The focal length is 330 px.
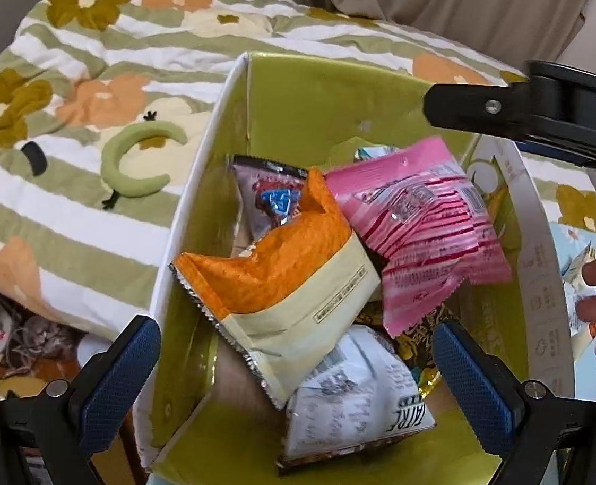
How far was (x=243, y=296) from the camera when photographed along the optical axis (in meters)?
0.155

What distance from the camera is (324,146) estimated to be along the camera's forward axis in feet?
1.051

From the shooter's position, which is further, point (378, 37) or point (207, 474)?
point (378, 37)

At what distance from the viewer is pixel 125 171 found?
1.782 ft

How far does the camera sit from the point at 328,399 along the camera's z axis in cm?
16.5

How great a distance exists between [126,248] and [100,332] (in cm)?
16.6

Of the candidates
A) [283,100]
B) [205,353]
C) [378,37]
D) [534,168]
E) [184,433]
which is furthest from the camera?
[378,37]

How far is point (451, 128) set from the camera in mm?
118

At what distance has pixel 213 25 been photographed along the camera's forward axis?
0.722 meters

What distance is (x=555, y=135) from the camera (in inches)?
2.88

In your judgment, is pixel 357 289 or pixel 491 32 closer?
pixel 357 289

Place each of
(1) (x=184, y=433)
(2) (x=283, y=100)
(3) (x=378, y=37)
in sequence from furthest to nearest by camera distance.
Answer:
(3) (x=378, y=37)
(2) (x=283, y=100)
(1) (x=184, y=433)

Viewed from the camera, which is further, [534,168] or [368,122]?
[534,168]

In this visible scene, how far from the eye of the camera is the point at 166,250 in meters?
0.153

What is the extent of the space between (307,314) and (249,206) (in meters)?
0.101

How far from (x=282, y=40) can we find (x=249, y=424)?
0.873 meters

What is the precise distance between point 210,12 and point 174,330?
3.164 feet

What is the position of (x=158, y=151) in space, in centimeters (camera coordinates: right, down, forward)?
(-26.8, -17.2, 57.3)

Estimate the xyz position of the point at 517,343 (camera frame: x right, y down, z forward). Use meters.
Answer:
(0.170, 0.081, 0.204)

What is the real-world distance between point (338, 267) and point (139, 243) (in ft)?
1.390

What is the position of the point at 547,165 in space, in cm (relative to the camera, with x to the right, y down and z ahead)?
(69.2, -20.4, 69.5)

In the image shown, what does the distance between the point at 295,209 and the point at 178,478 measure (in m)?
0.174

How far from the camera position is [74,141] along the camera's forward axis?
55.2 centimetres
